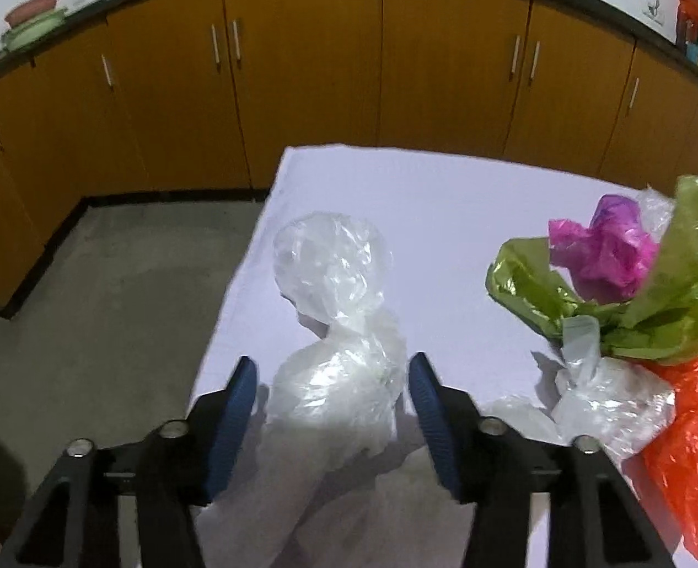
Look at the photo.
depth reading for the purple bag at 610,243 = 6.3 inches.
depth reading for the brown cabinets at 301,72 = 29.1 inches.
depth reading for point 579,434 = 4.5 inches.
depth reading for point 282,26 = 25.2 inches.
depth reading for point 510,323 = 7.0 inches.
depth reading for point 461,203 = 9.8 inches.
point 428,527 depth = 4.3 inches.
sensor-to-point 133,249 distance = 37.9 inches.
